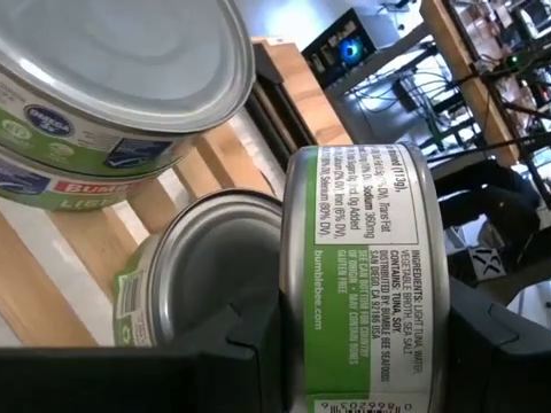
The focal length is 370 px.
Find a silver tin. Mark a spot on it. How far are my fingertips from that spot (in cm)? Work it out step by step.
Where the fingertips would meet: at (345, 275), depth ~ 11.0 cm
Silver tin: at (145, 62), depth ~ 9.1 cm
Forward = object depth - fingertip depth = 9.1 - 11.0 = -1.9 cm
Right of the fingertips ~ -5.1 cm
Down from the fingertips ~ -5.6 cm
Straight-line distance = sqrt(forward**2 + right**2 + down**2) = sqrt((-1.9)**2 + (-5.1)**2 + (-5.6)**2) = 7.8 cm
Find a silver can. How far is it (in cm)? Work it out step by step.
Location: (365, 271)
Edge pixels: (282, 281), (448, 277)
Size in pixels = sqrt((448 - 282)**2 + (281 - 277)**2) = 166 px
Actual size ~ 3.3 cm
Distance from the camera = focal length * actual size / size in pixels = 370 * 3.3 / 166 = 7.4 cm
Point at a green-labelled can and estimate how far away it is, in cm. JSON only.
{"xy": [46, 188], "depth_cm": 10.5}
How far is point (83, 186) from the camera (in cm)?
10.7
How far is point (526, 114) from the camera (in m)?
1.676
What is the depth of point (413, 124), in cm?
261.0
